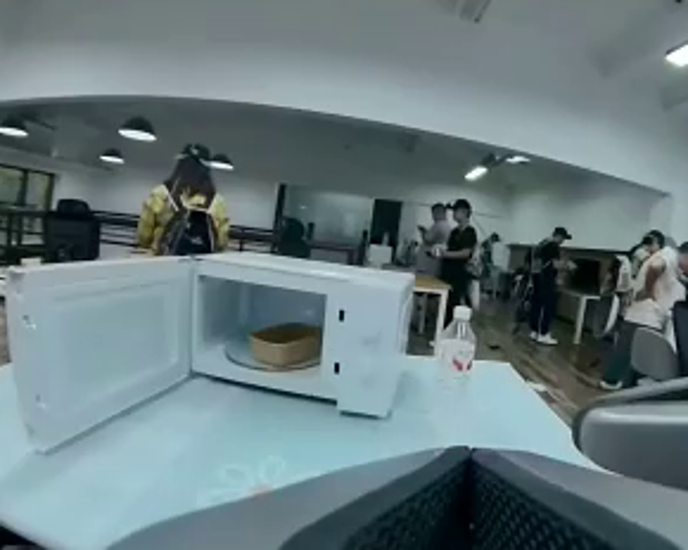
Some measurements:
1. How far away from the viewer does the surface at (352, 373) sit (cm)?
The depth is 66.0 cm.
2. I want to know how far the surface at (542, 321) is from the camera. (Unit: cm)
Close to 415.1 cm.
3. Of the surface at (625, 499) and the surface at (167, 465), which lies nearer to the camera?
The nearer one is the surface at (625, 499).
